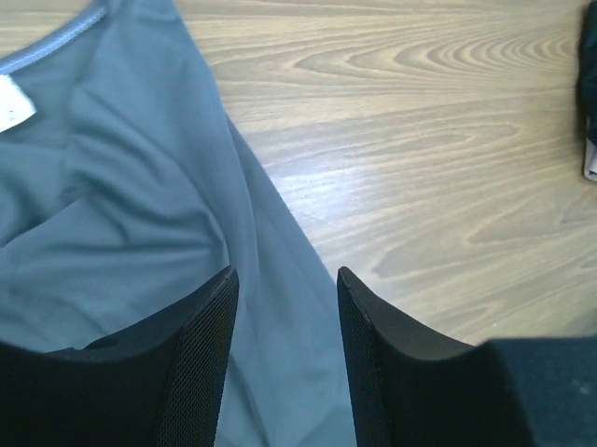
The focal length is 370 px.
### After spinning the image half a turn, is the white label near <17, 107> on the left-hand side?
No.

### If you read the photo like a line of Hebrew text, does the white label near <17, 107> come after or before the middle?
After.

